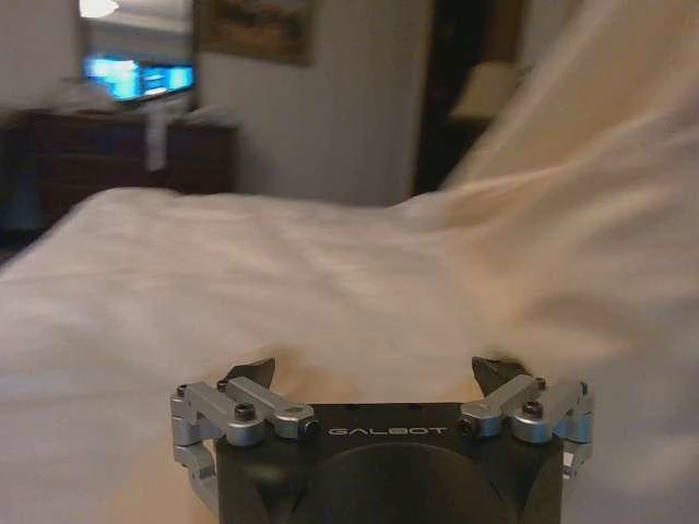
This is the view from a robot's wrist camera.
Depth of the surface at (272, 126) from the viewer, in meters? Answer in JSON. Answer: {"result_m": 3.349}
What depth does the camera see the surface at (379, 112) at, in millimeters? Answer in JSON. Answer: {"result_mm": 3631}
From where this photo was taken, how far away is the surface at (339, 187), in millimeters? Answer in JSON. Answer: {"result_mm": 3686}
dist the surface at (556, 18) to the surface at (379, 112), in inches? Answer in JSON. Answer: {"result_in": 62.4}
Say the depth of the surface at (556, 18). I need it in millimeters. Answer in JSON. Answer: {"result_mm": 2308}
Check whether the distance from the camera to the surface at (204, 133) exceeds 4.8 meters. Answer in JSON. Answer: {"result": false}
